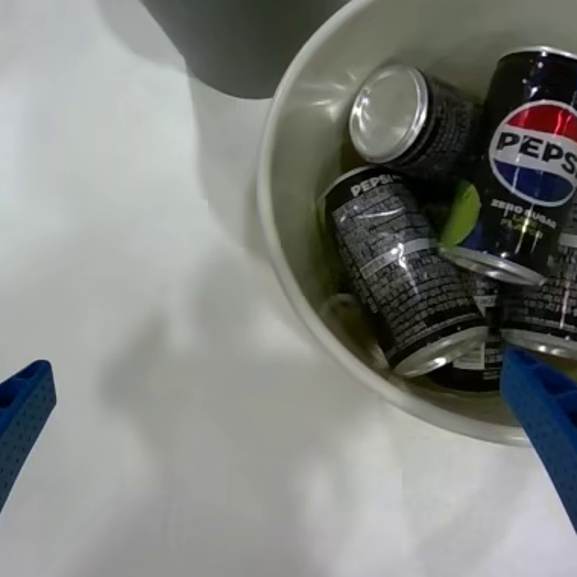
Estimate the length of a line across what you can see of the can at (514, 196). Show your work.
True size ≈ 11.3 cm
Opposite edges: (489, 276), (561, 50)
Apparent size = sqrt((561 - 489)^2 + (276 - 50)^2) = 237 px
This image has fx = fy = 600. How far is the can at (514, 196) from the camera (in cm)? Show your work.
Depth = focal length * true size / apparent size = 600 * 11.3 / 237 = 28.6 cm
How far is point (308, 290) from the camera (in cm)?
25.4
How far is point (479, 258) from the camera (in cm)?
27.2
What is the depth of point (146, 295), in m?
0.47
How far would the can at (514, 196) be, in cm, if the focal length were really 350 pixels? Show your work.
Depth = focal length * true size / apparent size = 350 * 11.3 / 237 = 16.7 cm
